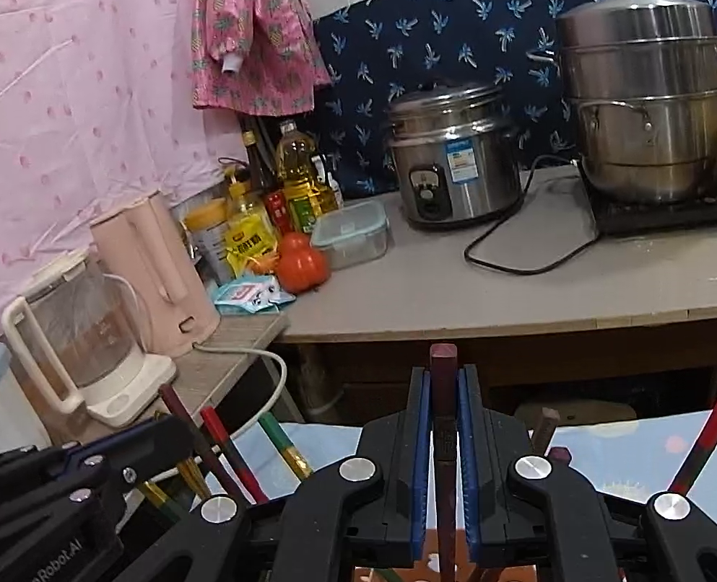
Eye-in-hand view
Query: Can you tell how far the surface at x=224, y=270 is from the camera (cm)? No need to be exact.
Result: Its depth is about 90 cm.
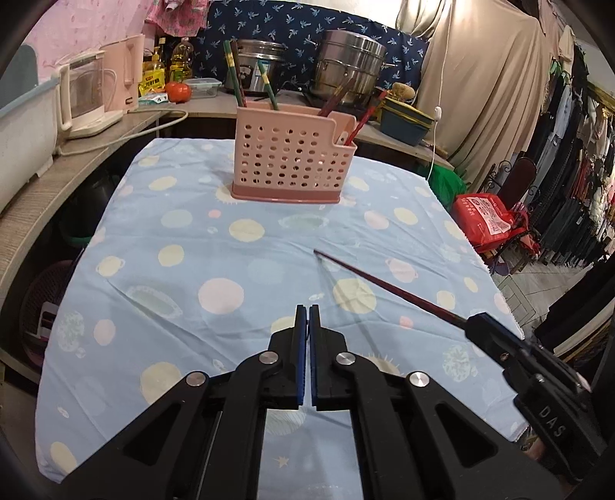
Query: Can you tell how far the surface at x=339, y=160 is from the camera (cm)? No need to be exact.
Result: Its depth is about 35 cm.
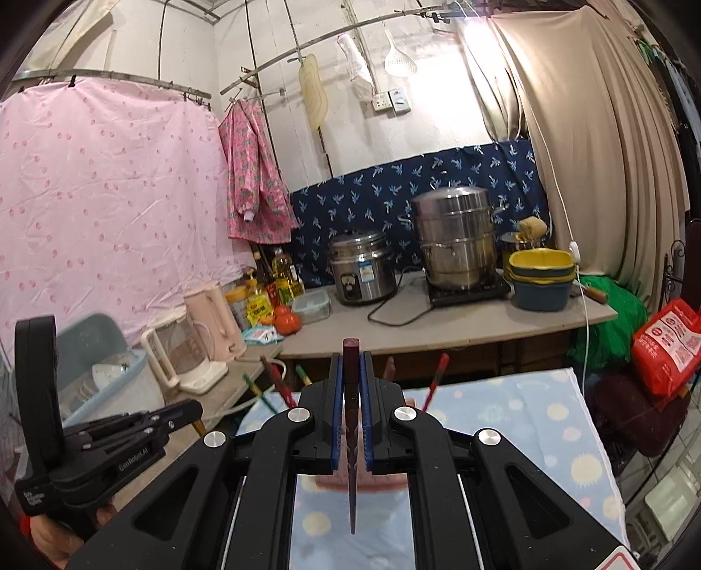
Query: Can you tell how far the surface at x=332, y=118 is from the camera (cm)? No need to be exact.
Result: Its depth is about 115 cm.
